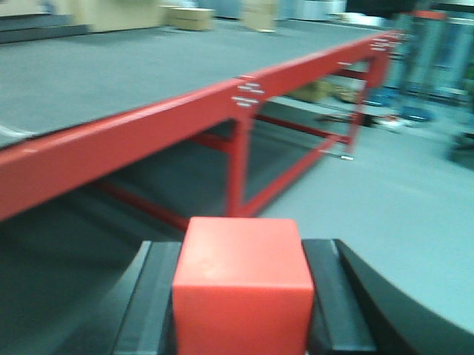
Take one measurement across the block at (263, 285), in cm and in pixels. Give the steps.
Physical span ~ 3.8 cm
Edge pixels: (172, 285), (314, 285)
Span in the image = 314 - 172 = 142 px
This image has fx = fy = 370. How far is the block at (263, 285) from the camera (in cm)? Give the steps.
Distance = focal length * physical span / span in the image = 370 * 3.8 / 142 = 9.9 cm
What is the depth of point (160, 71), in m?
1.128
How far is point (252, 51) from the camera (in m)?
1.474
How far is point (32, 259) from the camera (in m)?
1.474
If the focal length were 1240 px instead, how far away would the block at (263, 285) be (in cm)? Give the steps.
Distance = focal length * physical span / span in the image = 1240 * 3.8 / 142 = 33.2 cm
